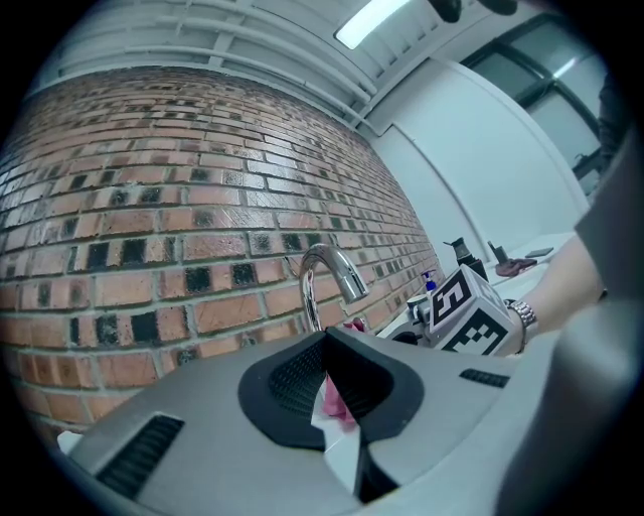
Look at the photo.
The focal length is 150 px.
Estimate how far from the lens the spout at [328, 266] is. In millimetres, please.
Maybe 146 millimetres.
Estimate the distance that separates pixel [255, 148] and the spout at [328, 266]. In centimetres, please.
It comes to 48.3 centimetres.
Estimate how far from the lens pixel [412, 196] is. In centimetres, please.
Roughly 127.5 centimetres from the viewpoint.
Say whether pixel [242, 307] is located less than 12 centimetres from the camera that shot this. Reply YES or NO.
NO.
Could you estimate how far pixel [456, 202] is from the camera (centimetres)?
It's 98.1 centimetres away.
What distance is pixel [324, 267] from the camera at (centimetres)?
Pixel [324, 267] sits about 37.7 centimetres away.
